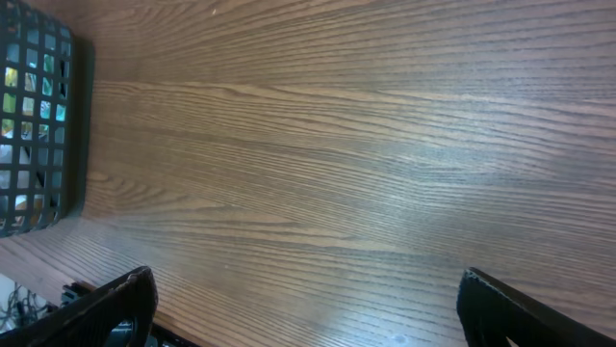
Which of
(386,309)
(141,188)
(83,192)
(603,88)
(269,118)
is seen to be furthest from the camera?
(83,192)

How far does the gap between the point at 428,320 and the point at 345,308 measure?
3.48 inches

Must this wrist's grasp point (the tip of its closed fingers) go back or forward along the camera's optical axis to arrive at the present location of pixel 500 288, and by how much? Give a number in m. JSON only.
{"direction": "back", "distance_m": 0.017}

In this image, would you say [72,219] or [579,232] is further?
[72,219]

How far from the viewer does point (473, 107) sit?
11.96 inches

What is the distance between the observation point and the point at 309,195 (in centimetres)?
37.4

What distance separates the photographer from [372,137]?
34.5cm

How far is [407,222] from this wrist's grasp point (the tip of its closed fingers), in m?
0.255

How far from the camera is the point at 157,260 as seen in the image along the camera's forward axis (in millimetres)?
476

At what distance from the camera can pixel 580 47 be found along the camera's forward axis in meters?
0.270

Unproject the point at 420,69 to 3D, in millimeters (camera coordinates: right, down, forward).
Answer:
(120, -107, 326)

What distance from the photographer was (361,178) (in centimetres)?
34.8

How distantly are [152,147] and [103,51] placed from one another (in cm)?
22.2

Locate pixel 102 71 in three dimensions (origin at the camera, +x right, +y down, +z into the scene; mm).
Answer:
(-360, -178, 550)

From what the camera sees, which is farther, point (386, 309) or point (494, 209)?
point (386, 309)

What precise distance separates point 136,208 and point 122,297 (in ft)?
1.573

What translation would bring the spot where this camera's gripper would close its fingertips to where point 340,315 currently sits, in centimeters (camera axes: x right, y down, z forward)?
(4.0, 12.8, 25.8)

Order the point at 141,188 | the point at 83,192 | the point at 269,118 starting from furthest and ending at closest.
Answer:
the point at 83,192
the point at 141,188
the point at 269,118

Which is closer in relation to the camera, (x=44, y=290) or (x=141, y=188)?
(x=141, y=188)

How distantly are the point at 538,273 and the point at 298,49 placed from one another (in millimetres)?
343

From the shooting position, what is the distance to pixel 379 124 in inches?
13.45

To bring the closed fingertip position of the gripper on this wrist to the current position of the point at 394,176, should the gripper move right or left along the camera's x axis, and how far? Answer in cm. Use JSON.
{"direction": "right", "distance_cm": 9.5}

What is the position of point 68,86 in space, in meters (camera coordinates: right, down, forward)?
(-0.397, -0.144, 0.519)

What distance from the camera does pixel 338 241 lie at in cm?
35.7

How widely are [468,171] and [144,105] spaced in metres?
0.473

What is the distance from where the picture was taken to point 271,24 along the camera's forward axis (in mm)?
404

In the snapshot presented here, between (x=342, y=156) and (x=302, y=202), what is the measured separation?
74mm
